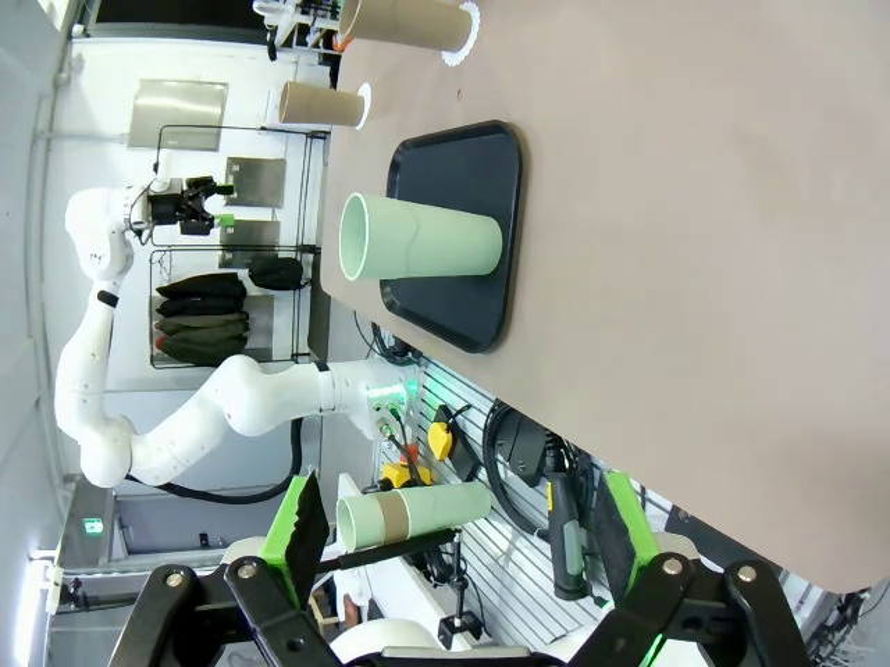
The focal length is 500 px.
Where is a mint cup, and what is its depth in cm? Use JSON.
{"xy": [419, 239], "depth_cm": 47.4}
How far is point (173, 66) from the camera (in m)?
3.28
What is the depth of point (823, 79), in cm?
22.0
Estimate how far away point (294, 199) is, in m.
4.17
